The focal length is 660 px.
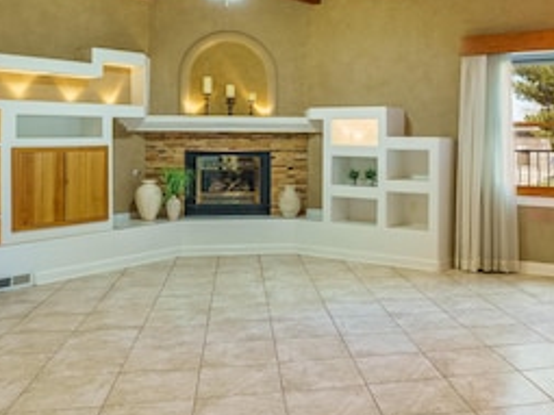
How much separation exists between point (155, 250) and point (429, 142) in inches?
119

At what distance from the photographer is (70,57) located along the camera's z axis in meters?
7.03

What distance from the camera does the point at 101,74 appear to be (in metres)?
6.93

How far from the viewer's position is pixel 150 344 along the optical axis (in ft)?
14.7

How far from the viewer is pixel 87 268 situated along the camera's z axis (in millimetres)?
6730

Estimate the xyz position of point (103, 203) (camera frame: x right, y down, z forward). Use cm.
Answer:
(-164, -8, 700)

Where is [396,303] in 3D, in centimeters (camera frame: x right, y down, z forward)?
(96, 74, 527)

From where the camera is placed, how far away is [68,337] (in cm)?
473

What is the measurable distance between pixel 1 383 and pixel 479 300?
327cm

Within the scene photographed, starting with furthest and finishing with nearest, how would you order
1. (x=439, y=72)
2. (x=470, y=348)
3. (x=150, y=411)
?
(x=439, y=72), (x=470, y=348), (x=150, y=411)

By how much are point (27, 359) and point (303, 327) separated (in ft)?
5.42

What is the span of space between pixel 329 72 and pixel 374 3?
970mm

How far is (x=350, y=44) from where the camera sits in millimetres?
7292

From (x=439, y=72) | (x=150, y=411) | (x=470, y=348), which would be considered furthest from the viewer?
(x=439, y=72)

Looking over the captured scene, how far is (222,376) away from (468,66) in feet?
13.0

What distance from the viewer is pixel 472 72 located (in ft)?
20.4

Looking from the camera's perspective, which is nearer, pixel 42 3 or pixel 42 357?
pixel 42 357

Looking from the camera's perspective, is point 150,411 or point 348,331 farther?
point 348,331

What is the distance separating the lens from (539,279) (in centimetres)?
589

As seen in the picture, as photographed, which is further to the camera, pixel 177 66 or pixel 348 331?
pixel 177 66

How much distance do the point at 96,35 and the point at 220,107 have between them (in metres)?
1.52

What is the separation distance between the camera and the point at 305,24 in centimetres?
765

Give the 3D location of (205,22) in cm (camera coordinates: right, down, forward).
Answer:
(-77, -209, 755)
